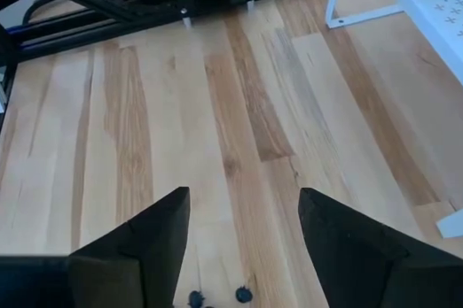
the small dark berry at (244, 295) distance from fingertips	0.19 m
